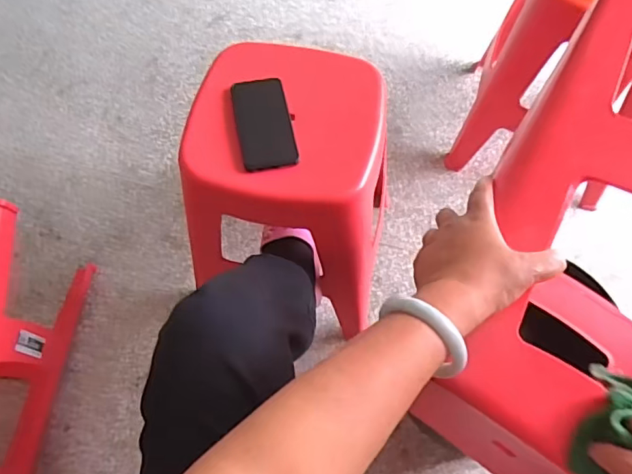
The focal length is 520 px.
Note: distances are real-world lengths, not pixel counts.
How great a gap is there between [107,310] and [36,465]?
0.312m

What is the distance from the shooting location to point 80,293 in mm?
1103

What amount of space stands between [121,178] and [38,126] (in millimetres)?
263

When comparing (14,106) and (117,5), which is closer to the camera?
(14,106)

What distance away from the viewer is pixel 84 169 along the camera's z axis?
123.4cm

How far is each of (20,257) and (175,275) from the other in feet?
1.104

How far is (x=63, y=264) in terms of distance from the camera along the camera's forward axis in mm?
1152

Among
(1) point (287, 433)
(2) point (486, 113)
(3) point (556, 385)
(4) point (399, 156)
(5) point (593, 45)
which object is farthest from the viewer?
(4) point (399, 156)

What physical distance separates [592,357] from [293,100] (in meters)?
0.562

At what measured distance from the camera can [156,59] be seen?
4.580ft

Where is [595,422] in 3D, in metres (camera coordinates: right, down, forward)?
(0.212, 0.141, 0.392)

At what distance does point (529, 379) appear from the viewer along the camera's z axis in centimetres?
42.0

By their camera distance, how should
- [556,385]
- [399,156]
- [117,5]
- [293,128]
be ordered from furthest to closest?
1. [117,5]
2. [399,156]
3. [293,128]
4. [556,385]

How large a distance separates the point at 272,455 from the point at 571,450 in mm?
251

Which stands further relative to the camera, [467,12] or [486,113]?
[467,12]

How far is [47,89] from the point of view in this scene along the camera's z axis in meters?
1.328

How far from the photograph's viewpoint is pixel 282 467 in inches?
10.60

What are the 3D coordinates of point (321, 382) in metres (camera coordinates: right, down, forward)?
(0.003, 0.088, 0.314)

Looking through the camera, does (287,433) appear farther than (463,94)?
No

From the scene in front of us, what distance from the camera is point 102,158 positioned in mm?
1251

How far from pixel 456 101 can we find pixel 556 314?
769mm

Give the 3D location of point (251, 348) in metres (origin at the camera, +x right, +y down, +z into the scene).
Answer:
(-0.054, 0.093, 0.431)

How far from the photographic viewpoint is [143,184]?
4.011 ft
